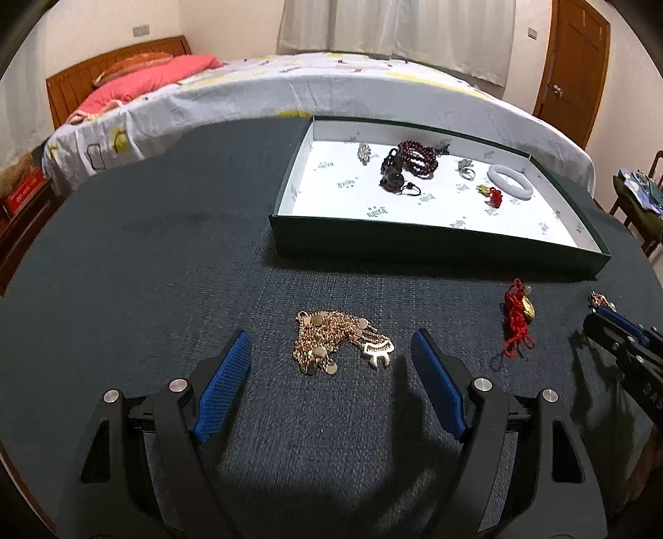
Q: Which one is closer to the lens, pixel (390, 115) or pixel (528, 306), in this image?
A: Pixel (528, 306)
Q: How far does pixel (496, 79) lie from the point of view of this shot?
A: About 117.5 cm
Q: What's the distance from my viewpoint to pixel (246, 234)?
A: About 18.2 cm
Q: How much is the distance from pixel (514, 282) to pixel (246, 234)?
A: About 19.7 cm
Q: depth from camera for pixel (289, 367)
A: About 12.2 cm
